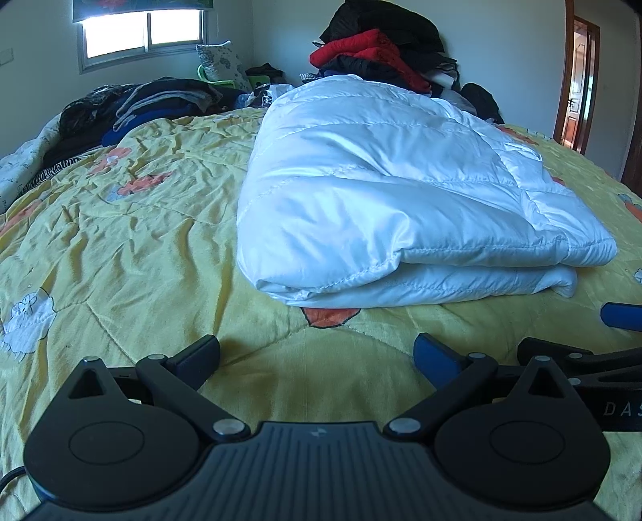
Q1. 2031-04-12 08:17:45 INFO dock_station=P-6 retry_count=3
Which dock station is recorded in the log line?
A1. The recorded dock station is P-6.

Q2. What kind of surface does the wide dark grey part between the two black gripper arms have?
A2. It has a ribbed surface with parallel ridges.

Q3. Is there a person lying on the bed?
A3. No, nobody is.

Q4. The spot at pixel [393, 209] or the yellow bedspread at pixel [120, 241], which one's closer?
A4. the spot at pixel [393, 209]

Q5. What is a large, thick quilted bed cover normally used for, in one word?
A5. Warmth

